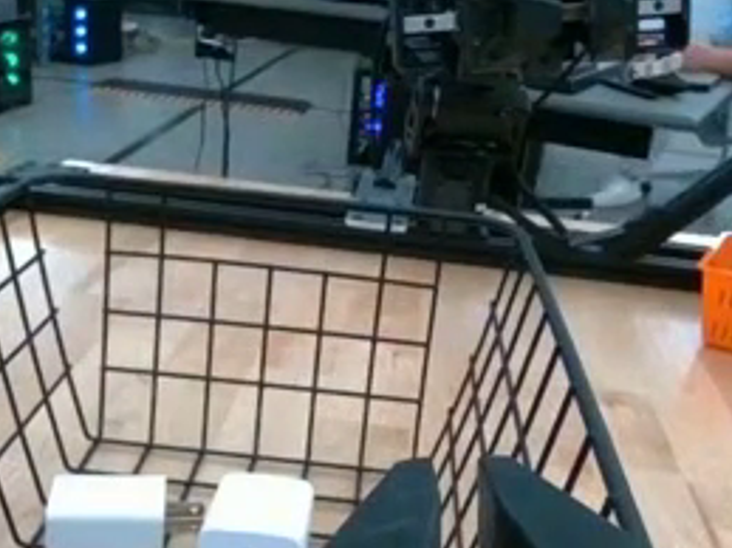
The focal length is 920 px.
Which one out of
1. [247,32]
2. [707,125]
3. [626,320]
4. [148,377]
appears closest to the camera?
[148,377]

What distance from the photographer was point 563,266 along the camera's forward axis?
2.425 ft

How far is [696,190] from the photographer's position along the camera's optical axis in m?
0.725

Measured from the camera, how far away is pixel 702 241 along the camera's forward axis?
0.795m

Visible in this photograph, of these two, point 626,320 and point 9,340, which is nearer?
point 9,340

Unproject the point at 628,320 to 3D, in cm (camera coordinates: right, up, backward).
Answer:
(18.8, -3.4, -65.3)

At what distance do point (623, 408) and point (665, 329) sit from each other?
0.144 meters

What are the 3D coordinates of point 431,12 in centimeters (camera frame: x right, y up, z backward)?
(3.9, 15.5, -55.4)

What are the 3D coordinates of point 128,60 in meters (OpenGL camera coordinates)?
(-1.110, 0.995, -4.340)

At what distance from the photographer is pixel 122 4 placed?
4163 millimetres

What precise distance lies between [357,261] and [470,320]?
128 millimetres

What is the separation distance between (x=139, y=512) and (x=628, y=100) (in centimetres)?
105.0

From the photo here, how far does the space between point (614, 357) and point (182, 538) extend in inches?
12.85

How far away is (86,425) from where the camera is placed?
1.436 feet

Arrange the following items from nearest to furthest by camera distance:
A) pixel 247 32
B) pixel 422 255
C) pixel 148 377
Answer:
1. pixel 148 377
2. pixel 422 255
3. pixel 247 32

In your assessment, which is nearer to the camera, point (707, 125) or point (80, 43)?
point (707, 125)

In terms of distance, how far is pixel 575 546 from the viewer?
7.9 cm

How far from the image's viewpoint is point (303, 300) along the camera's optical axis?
0.625 m

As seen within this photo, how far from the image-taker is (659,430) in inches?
19.56

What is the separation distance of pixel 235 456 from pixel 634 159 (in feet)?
2.972

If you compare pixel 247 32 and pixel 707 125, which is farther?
pixel 247 32

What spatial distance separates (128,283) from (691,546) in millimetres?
392

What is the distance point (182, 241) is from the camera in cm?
72.0
